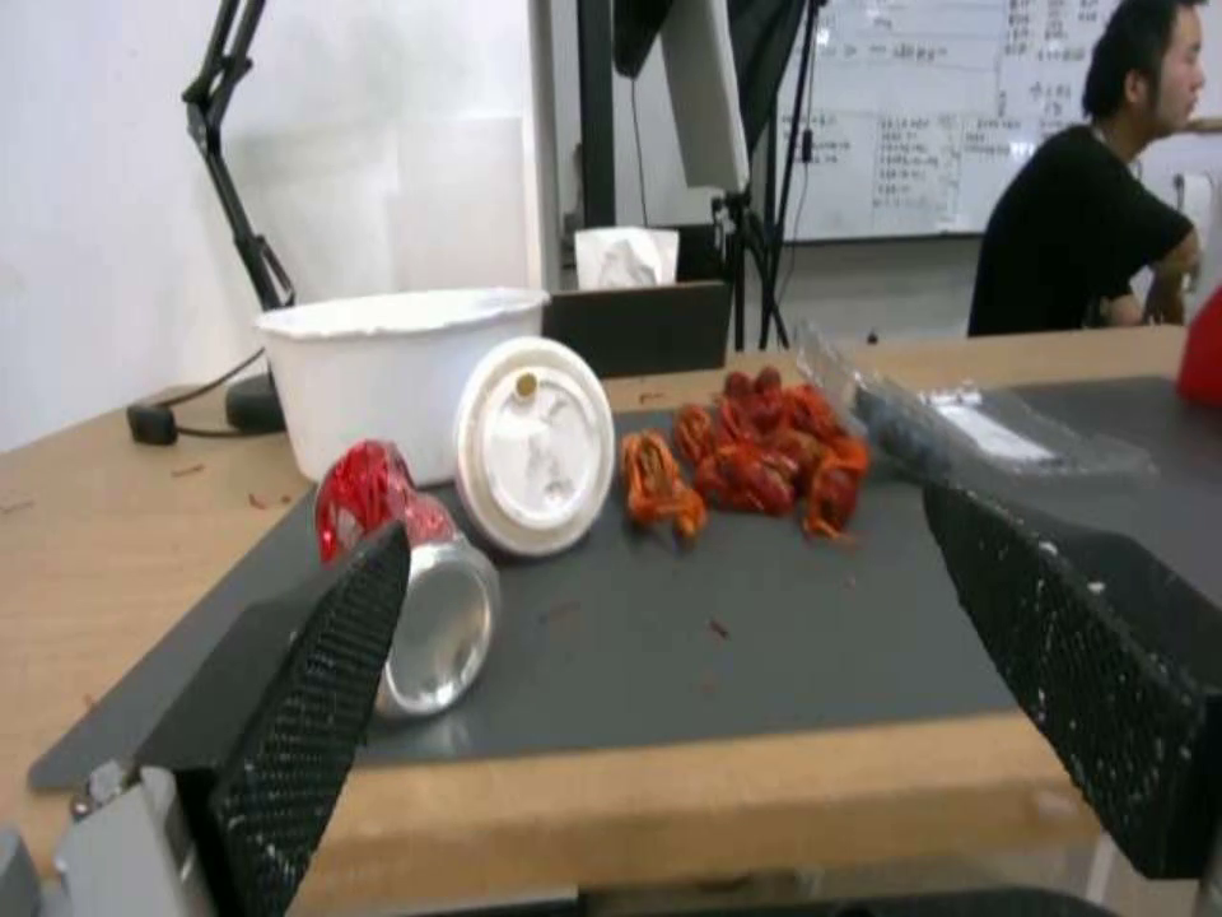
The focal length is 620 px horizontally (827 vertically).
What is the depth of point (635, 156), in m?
2.594
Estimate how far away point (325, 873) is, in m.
0.197
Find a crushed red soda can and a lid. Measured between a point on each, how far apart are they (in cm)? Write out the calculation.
Crushed red soda can: pixel (367, 492), depth ~ 29.1 cm
Lid: pixel (536, 431), depth ~ 33.2 cm
Offset in the image plane ~ 7.8 cm
Depth offset = 33.2 - 29.1 = 4.1 cm
Distance = sqrt(offset in the image plane**2 + depth offset**2) = sqrt(7.8**2 + 4.1**2) = 8.8 cm
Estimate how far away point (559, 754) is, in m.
0.220
